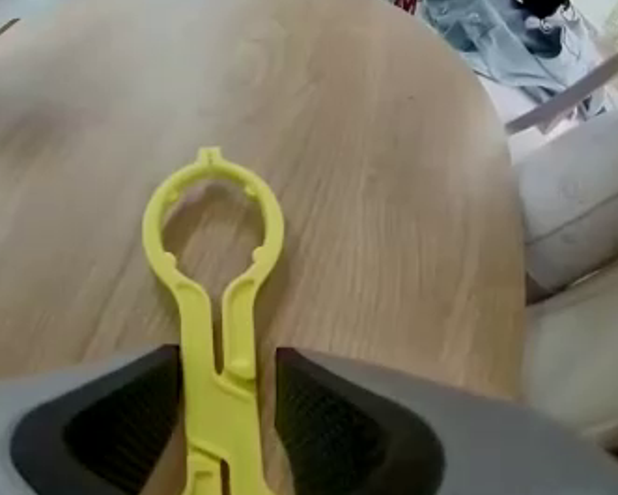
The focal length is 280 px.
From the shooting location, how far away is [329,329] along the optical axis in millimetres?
123

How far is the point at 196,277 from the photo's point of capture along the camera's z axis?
0.115 metres

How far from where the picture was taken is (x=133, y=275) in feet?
0.349

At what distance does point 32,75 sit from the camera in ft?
0.403

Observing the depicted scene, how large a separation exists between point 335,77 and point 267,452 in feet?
0.720

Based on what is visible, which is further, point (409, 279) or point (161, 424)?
point (409, 279)

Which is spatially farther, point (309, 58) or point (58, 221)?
point (309, 58)

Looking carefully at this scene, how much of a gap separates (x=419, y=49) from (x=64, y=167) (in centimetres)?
30.4

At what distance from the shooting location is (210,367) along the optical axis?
0.308 ft

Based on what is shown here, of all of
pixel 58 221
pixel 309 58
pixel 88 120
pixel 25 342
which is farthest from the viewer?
pixel 309 58

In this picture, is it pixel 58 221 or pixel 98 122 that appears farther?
pixel 98 122

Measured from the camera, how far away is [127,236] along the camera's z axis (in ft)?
0.364

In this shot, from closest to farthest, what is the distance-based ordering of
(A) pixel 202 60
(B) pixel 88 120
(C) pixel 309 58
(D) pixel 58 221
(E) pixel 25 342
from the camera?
(E) pixel 25 342, (D) pixel 58 221, (B) pixel 88 120, (A) pixel 202 60, (C) pixel 309 58

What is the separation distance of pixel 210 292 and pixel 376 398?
0.243 feet

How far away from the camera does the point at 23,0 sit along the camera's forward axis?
0.679 m

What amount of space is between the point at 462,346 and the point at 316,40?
23.2cm

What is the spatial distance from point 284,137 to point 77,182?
11.9cm

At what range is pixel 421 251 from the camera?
0.149 m

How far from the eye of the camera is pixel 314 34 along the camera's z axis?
20.2cm

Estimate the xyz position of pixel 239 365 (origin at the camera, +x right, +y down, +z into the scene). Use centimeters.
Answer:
(-2.3, 4.3, 9.7)

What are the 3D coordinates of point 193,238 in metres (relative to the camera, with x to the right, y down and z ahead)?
(-0.052, -0.003, 0.119)

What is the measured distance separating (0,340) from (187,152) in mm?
134

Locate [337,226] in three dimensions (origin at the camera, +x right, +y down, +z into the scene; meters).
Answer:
(0.014, -0.010, 0.141)
